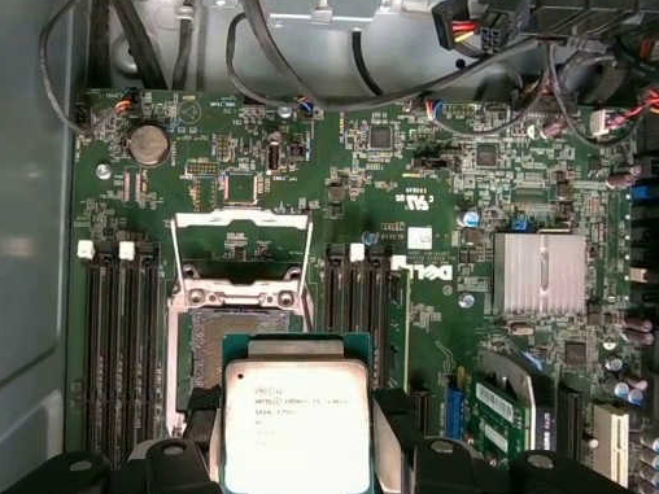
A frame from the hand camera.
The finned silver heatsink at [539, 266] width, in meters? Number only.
0.047
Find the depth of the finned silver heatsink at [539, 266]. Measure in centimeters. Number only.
26.5
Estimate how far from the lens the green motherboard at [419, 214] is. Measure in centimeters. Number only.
27.5
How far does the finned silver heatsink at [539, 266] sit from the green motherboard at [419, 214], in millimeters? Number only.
66
